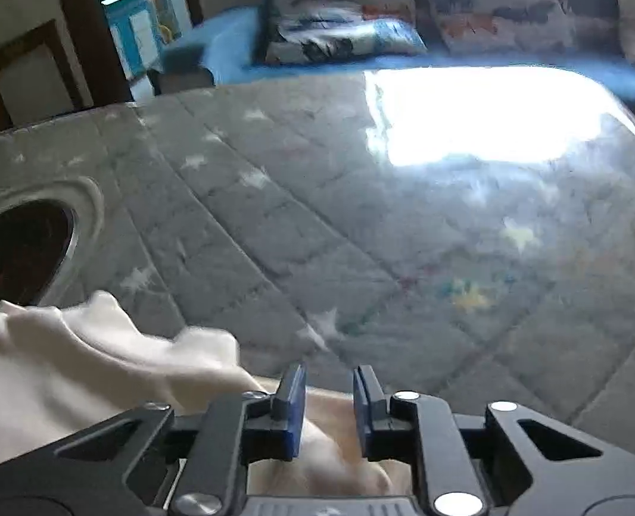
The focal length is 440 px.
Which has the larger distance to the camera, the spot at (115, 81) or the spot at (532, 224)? The spot at (115, 81).
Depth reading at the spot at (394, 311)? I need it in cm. ~22.2 cm.
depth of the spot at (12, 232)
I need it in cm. ~36.2 cm.
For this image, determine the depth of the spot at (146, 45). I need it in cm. ~307.6 cm.
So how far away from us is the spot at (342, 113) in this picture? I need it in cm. ~40.3 cm.
